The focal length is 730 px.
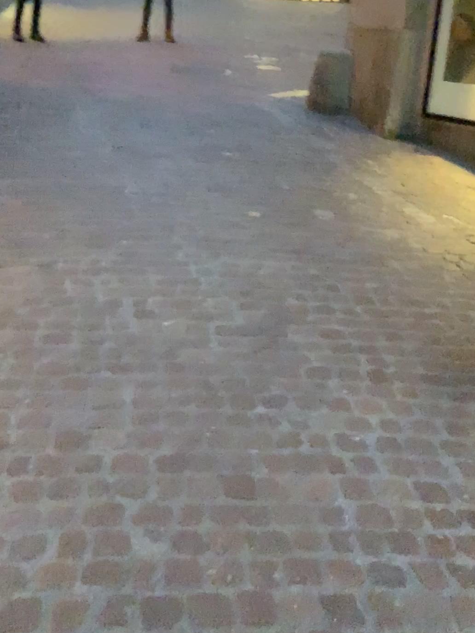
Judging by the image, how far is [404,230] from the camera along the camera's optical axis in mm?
4177

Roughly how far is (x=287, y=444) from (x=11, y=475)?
0.78 metres

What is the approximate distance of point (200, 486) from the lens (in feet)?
6.39

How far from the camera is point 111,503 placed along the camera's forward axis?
1.86m

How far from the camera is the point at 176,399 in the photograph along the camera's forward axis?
234 cm

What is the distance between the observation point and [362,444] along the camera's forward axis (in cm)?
222

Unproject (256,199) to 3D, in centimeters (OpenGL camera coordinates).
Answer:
(11, 69, -434)

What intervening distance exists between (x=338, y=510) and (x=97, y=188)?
2851mm

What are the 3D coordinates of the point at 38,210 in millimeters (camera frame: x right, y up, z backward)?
(-1058, 567, -3897)

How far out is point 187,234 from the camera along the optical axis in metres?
3.71

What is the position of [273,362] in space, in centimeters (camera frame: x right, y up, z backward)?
(13, -16, -265)

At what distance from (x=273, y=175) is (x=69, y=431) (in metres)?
3.05

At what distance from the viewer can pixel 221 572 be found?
1675 millimetres

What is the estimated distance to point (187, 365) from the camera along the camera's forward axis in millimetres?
2556

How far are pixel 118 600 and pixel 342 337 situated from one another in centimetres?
157

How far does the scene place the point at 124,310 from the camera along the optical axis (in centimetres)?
290

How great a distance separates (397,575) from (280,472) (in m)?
0.44
